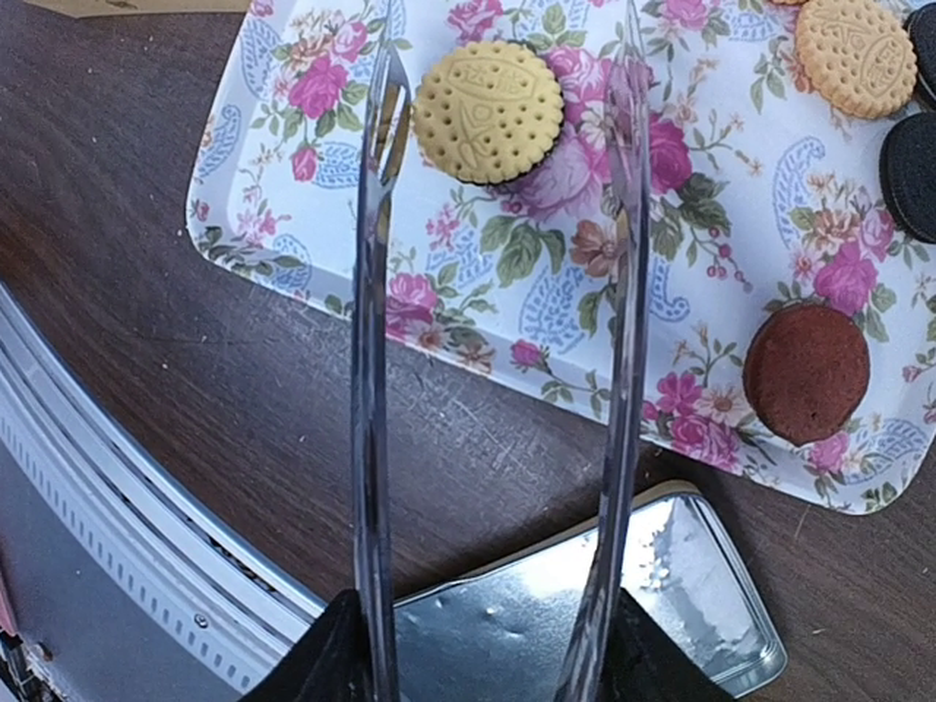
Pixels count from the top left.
Relative to where the hand is now, is the dark red cookie at (808, 366) left or right?
Right.
What would it take, sideways and vertically, for the arm to point at the floral tray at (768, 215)?
Right: 3.7 in, up: 2.8 in.
displacement to the yellow cookie at (489, 103), fingertip origin, gripper axes
Right: 0.1 in, up: 3.9 in, forward: 3.9 in.
how about the dark red cookie at (808, 366), up or down from the gripper's centerline in the gripper cam?
Up.
How much further along its pointing direction must the tool tip go to reach the level of the floral tray?
Roughly 3.2 in.
how far till the fingertips are even with the dark red cookie at (808, 366)
Roughly 2.1 in.
